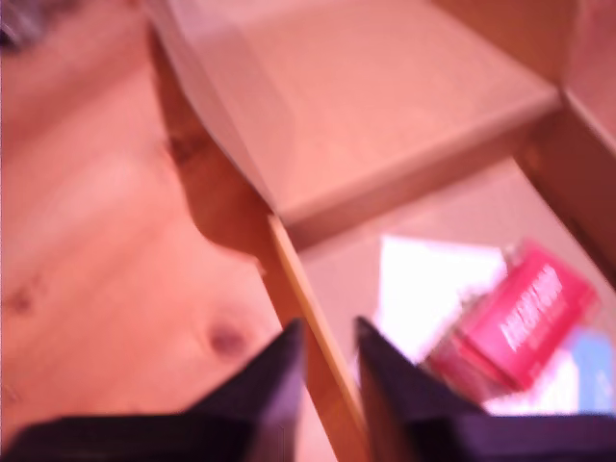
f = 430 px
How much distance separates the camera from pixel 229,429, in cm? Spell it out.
Six centimetres

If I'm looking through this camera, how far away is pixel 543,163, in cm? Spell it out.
Thirty centimetres

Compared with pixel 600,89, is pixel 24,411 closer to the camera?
Yes

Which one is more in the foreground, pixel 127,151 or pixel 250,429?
Pixel 250,429

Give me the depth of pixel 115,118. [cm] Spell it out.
Thirty-three centimetres

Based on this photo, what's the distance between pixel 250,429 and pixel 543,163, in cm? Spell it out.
Twenty-nine centimetres

